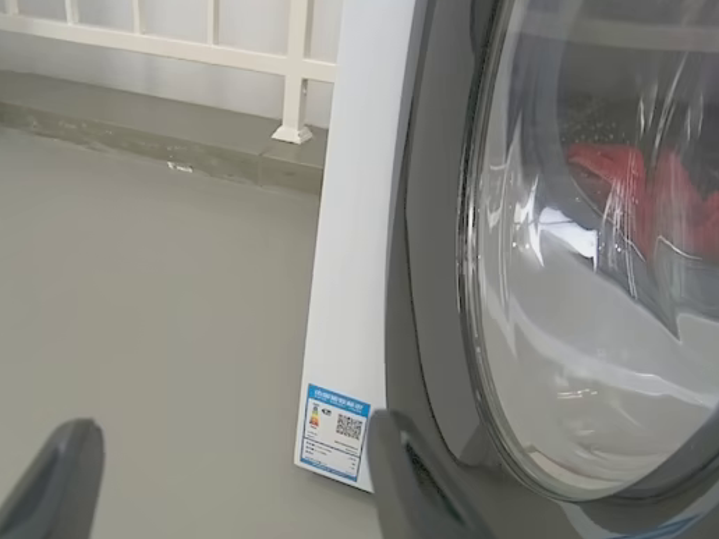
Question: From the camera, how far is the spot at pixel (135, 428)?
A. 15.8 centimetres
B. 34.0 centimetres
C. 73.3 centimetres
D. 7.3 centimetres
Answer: C. 73.3 centimetres

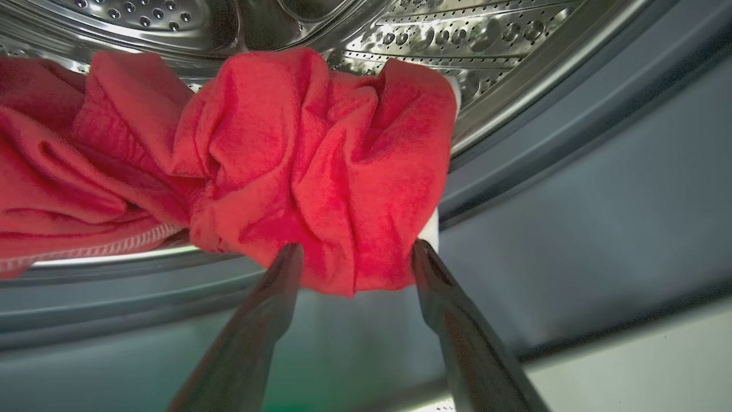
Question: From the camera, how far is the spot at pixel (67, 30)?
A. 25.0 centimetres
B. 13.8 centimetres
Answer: A. 25.0 centimetres

